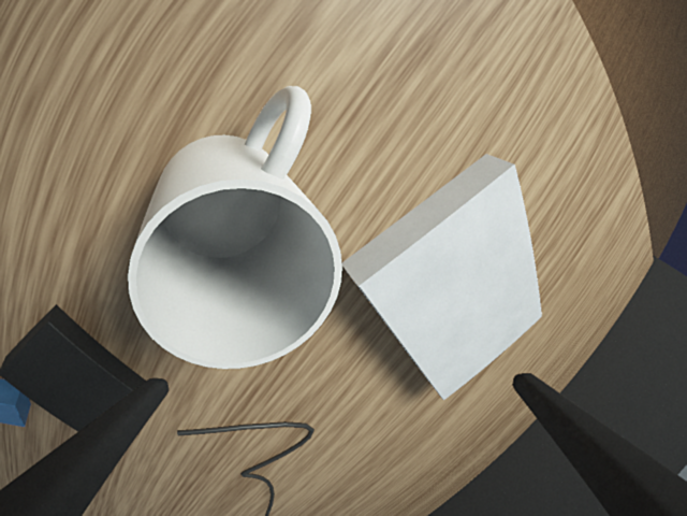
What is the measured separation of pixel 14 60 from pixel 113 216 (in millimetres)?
122

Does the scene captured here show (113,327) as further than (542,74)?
No

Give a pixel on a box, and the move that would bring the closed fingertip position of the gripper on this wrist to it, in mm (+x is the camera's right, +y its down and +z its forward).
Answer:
(68, 371), offset (-201, 43, 98)

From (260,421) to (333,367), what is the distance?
0.096 meters

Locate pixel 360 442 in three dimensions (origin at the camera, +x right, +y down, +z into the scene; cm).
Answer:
(2.1, 23.3, 40.9)

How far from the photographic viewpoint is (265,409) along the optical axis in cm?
31.6

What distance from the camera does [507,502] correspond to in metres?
0.625

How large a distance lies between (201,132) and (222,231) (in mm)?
64

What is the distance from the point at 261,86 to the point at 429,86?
118 mm

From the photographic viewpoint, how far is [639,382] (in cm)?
52.6

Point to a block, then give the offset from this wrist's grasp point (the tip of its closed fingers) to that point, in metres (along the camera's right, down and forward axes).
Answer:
(13, 405), offset (-0.266, 0.079, 0.081)

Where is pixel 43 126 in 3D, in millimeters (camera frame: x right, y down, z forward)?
(-176, -77, 145)

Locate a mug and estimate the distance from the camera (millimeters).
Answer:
[235, 247], 227 millimeters

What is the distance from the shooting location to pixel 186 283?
18.0 centimetres

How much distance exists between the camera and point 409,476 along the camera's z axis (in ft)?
1.763

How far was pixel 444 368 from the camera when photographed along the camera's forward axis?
0.333 m

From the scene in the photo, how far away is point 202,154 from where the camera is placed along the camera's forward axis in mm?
149

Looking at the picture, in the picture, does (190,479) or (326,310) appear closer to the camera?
(326,310)

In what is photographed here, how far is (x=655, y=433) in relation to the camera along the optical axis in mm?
451

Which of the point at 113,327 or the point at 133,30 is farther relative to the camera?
the point at 113,327
